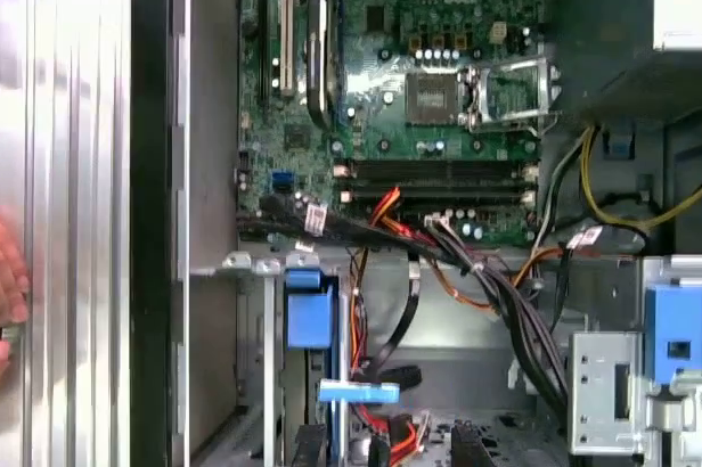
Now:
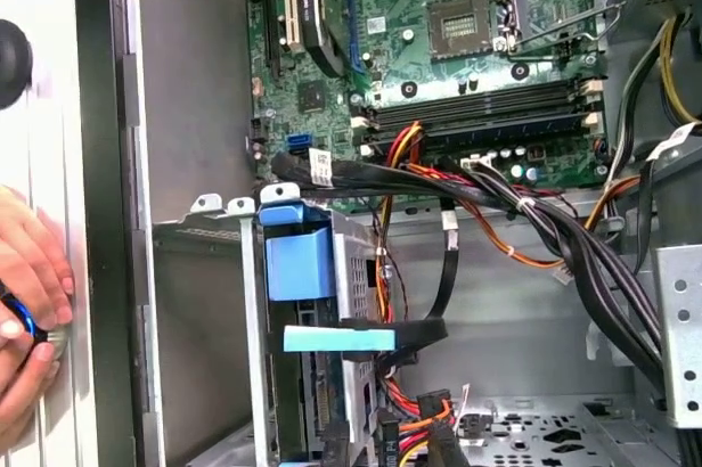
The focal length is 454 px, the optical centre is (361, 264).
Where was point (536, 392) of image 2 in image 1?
[462, 405]
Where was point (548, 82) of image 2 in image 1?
[498, 160]
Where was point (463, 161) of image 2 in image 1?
[426, 218]
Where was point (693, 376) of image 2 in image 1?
[585, 420]
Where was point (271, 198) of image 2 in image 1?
[296, 265]
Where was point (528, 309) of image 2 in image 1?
[462, 338]
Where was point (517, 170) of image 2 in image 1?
[467, 228]
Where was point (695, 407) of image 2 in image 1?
[585, 440]
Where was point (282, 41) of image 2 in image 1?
[274, 84]
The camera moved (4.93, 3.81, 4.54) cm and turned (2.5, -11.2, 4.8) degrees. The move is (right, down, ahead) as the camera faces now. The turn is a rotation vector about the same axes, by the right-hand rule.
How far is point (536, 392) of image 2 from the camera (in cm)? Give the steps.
Same point in image 1: (462, 405)
Lens distortion: small
Without the rotation = (462, 405) rotated by (-2.5, 11.2, -4.8) degrees = (577, 424)
Parallax in x = 577 − 536 = 41 px
Pixels from centre = 577 − 361 = 216 px
Depth = (focal length × move right − pixels from centre × move ahead) / parallax = (454 × 4.93 − 216 × 4.54) / 41 = (2238.22 − 980.64) / 41 = 1257.58 / 41 = 30.7 cm
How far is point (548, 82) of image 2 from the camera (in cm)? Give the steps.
Same point in image 1: (498, 160)
Lens distortion: small
Without the rotation = (498, 160) rotated by (-2.5, 11.2, -4.8) degrees = (591, 157)
Parallax in y = 157 − 82 = 75 px
Pixels from centre = 157 − 264 = -107 px
Depth = (focal length × move down − pixels from centre × move ahead) / parallax = (454 × 3.81 − (-107) × 4.54) / 75 = (1729.74 − (-485.78)) / 75 = 2215.52 / 75 = 29.5 cm
